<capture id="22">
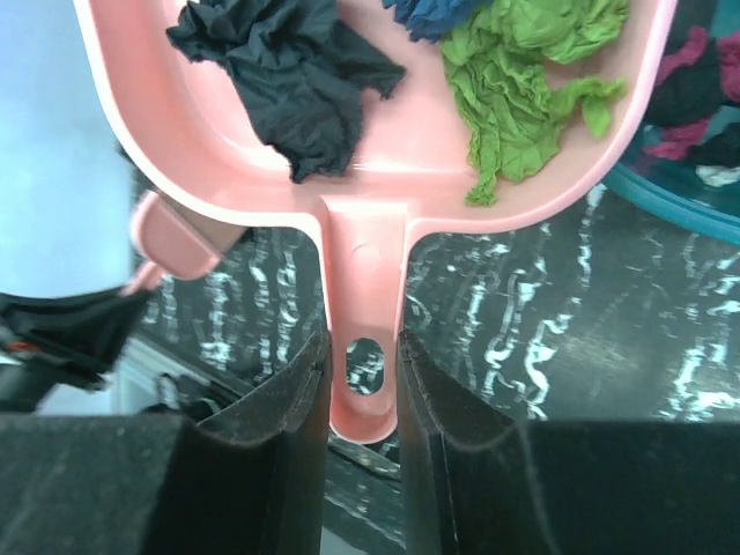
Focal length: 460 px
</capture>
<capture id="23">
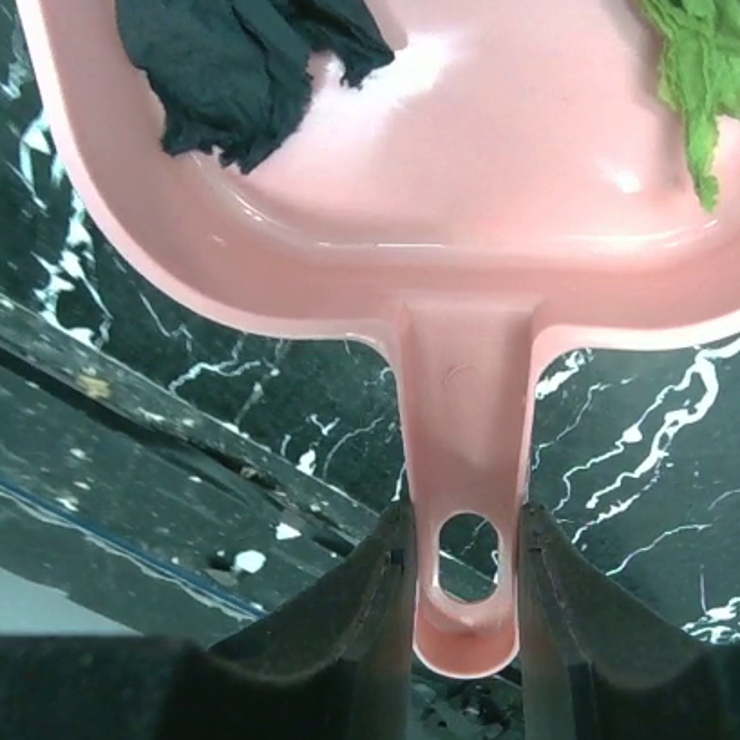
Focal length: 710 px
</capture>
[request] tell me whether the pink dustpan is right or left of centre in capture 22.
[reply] left
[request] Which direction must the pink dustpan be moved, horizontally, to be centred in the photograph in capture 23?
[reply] left
